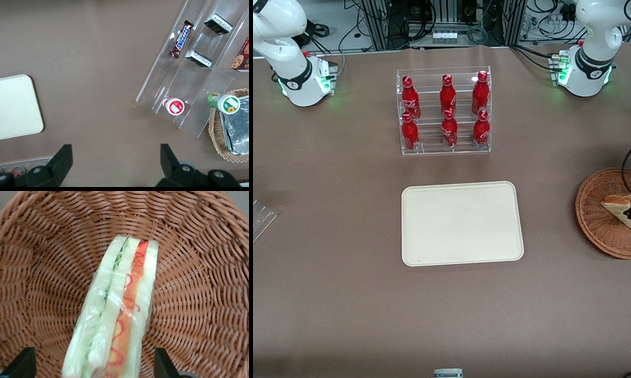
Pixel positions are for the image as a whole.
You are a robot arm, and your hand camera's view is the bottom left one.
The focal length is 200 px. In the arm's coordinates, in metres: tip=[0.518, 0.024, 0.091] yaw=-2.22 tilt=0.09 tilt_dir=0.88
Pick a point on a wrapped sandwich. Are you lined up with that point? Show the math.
Wrapped sandwich: at (113, 319)
Going straight down, the gripper lands at: (96, 350)
Offset right in the image ≈ 0.014 m
Offset up in the image ≈ 0.031 m
Image right, in the arm's axes = (cos(yaw), sin(yaw)) = (cos(-2.22), sin(-2.22)) = (-0.605, -0.797)
Image up, in the arm's axes = (-sin(yaw), cos(yaw)) = (0.797, -0.605)
Move = offset right × image right + offset up × image up = 0.014 × (-0.605, -0.797) + 0.031 × (0.797, -0.605) = (0.016, -0.030) m
Goal = tip + move = (0.518, 0.024) + (0.016, -0.030) = (0.534, -0.006) m
Length of the move = √(0.016² + (-0.030)²) = 0.034 m
Lined up (within 0.02 m)? 0.034 ≥ 0.02, so no
